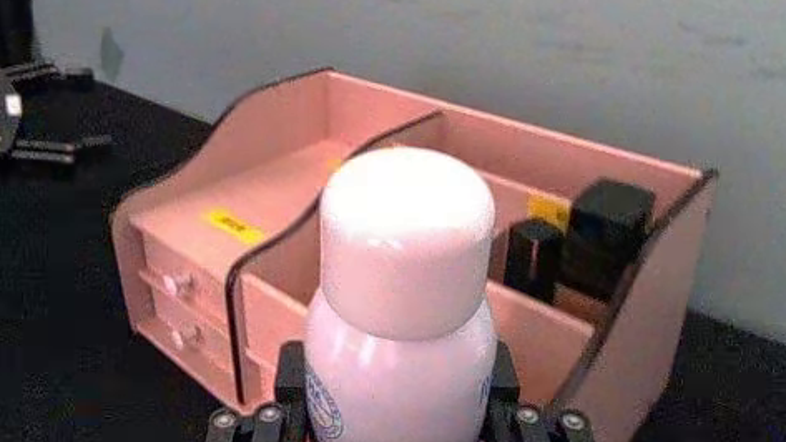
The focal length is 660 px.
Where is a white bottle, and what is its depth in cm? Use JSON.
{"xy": [397, 334], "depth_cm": 12.0}
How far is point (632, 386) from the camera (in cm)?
31.3
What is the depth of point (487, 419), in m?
0.143
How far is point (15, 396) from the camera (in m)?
0.377
